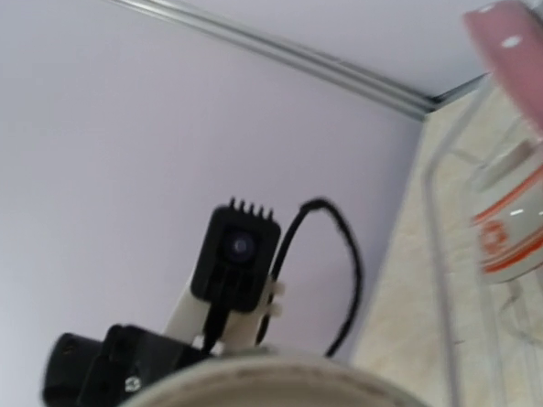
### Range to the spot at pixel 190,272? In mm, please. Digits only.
692

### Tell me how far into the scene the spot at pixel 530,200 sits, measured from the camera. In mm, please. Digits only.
247

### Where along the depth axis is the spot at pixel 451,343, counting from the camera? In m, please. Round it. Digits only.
0.45

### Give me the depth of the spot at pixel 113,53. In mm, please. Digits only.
708

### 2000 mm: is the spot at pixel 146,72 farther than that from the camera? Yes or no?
No

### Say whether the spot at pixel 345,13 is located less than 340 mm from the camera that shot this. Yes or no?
No

